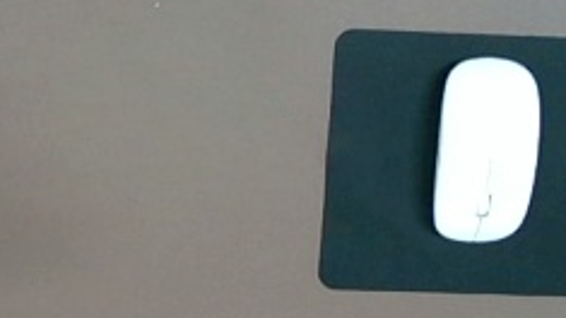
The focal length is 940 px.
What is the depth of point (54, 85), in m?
0.56
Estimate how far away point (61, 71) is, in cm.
55.6
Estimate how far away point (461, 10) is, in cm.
55.3
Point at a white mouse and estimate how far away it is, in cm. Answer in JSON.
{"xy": [490, 148], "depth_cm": 55.3}
